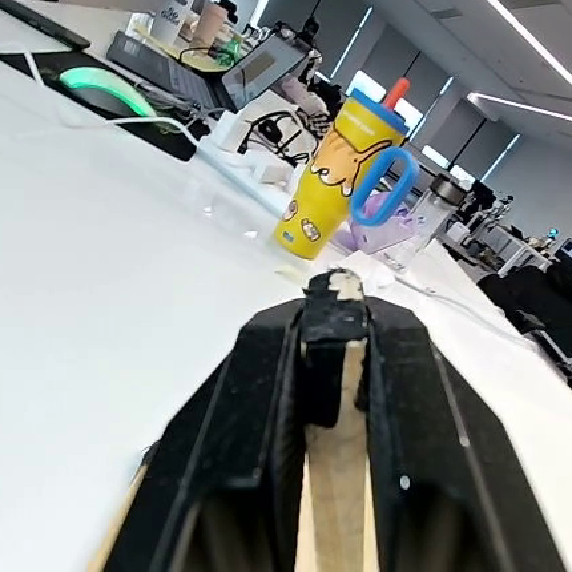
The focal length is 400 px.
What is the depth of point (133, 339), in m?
0.25
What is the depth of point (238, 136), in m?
0.61
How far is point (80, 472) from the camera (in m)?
0.17
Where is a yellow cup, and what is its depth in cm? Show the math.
Location: (365, 129)
Opposite edges: (294, 252), (382, 108)
Apparent span = √((382 − 294)² + (252 − 108)²) = 169 px
Actual span ≈ 20.0 cm
Depth = focal length × actual span ÷ apparent span = 400 × 20.0 ÷ 169 = 47.3 cm
